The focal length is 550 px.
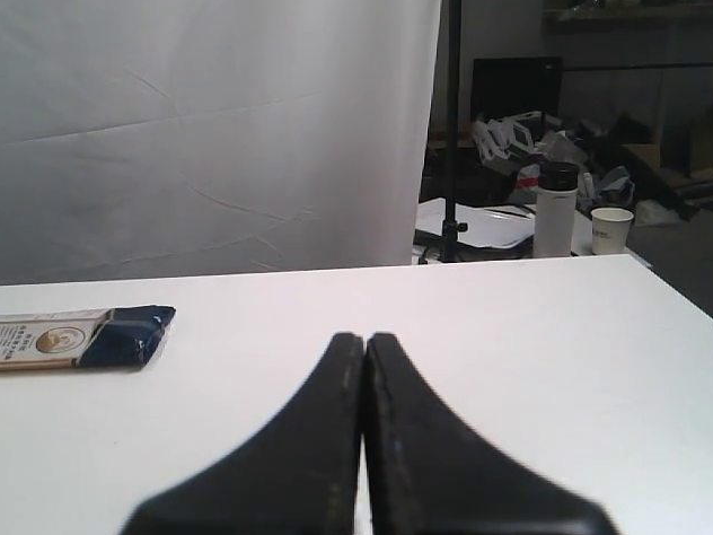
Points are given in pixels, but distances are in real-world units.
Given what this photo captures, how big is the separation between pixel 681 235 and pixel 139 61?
2772 millimetres

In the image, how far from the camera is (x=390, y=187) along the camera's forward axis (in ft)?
3.324

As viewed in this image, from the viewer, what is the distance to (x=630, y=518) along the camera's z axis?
1.167 feet

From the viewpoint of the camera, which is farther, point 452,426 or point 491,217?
point 491,217

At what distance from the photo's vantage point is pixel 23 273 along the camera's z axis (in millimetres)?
1023

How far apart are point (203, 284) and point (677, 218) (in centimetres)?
306.3

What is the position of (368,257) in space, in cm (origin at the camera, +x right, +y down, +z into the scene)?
(2.3, -1.9, 106.8)

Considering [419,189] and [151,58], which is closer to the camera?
[151,58]

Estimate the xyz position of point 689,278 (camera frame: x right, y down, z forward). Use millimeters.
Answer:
(1412, 44, 2383)

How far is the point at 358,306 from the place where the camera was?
610 mm

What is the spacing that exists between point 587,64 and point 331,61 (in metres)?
3.438

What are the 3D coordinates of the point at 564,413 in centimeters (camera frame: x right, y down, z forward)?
(16.3, 11.4, 44.5)

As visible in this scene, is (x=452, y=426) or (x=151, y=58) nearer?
(x=452, y=426)

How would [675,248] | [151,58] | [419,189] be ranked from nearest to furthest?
[151,58]
[419,189]
[675,248]

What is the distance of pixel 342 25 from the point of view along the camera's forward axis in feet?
2.958

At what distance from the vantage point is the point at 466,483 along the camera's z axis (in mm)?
63

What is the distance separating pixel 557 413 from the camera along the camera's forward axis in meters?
0.445

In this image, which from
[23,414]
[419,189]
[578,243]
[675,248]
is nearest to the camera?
[23,414]

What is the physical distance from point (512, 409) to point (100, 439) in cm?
32.0

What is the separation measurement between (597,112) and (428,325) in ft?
12.442

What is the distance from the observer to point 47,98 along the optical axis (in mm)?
910

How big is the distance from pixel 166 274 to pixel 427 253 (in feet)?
1.645

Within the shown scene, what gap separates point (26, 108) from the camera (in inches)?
35.95
